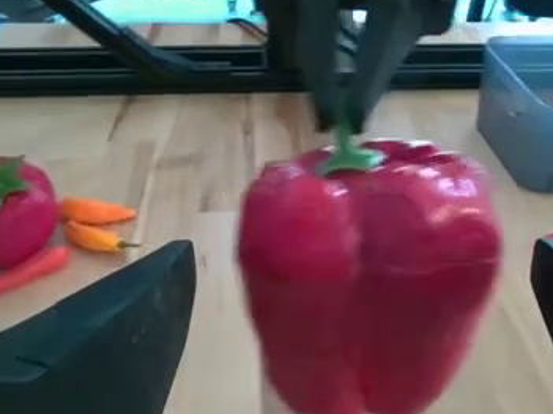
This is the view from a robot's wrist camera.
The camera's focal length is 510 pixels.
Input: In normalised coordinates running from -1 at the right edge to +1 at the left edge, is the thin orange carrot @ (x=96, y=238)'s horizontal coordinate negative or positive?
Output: positive
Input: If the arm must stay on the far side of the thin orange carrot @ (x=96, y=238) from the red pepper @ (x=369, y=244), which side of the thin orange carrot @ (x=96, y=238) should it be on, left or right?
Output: left
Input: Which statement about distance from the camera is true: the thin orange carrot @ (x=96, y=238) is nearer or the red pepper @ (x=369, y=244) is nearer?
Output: the red pepper is nearer
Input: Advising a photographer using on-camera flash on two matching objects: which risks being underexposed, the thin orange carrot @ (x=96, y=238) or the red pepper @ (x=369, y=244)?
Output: the thin orange carrot
